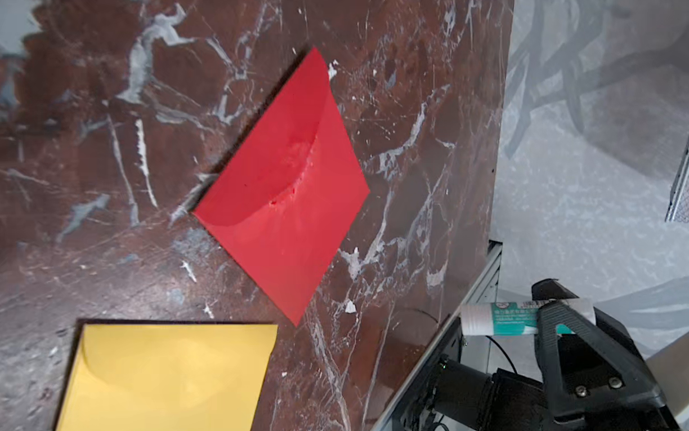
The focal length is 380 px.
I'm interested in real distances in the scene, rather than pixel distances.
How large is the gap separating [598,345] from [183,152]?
0.285 m

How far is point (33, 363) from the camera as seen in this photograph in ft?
0.387

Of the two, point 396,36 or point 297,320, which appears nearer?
point 297,320

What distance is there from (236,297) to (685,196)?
20.98 inches

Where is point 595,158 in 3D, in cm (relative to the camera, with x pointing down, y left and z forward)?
(-7.6, -37.0, 60.6)

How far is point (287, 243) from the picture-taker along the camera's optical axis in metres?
0.215

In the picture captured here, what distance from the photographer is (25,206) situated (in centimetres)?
11.2

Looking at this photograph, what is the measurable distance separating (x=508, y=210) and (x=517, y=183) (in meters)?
0.047

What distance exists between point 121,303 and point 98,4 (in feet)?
0.329

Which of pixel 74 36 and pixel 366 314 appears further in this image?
pixel 366 314

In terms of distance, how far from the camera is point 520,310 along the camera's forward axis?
11.46 inches

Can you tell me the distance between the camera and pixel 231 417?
0.199 meters

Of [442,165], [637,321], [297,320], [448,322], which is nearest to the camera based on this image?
[297,320]

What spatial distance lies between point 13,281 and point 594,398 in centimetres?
33.8

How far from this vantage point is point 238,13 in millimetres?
171

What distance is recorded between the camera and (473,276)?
0.597 metres

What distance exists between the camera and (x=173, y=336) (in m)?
0.160

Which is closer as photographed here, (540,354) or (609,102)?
(540,354)

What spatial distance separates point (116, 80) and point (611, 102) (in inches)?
25.26

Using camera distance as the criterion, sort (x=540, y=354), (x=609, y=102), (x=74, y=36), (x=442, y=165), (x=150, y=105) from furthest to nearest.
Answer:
1. (x=609, y=102)
2. (x=442, y=165)
3. (x=540, y=354)
4. (x=150, y=105)
5. (x=74, y=36)

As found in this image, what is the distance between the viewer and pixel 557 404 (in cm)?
28.3

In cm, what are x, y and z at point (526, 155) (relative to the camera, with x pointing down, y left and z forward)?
(-8.8, -29.3, 65.7)

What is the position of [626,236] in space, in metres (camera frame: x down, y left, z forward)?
(0.033, -0.423, 0.613)
